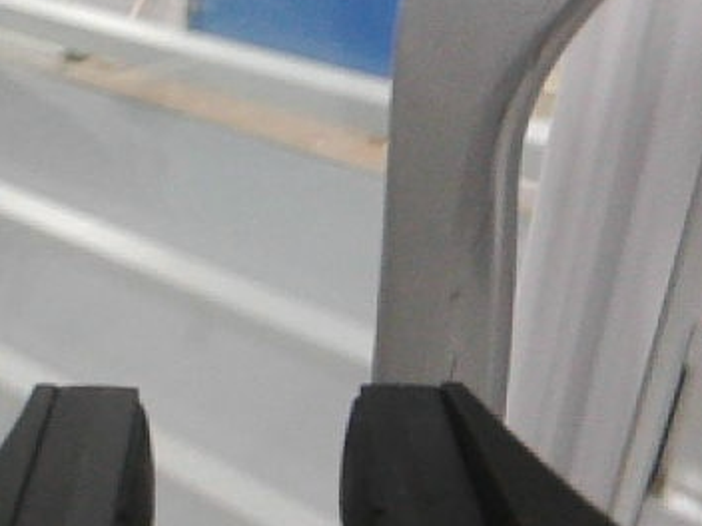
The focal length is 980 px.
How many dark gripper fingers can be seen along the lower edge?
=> Two fingers.
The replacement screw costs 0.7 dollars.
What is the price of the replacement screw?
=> The replacement screw costs 0.7 dollars.
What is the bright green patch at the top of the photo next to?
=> The patch is blue, not green; it's beside the grey upright panel.
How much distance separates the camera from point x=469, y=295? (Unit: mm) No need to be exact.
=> Looks like 215 mm.
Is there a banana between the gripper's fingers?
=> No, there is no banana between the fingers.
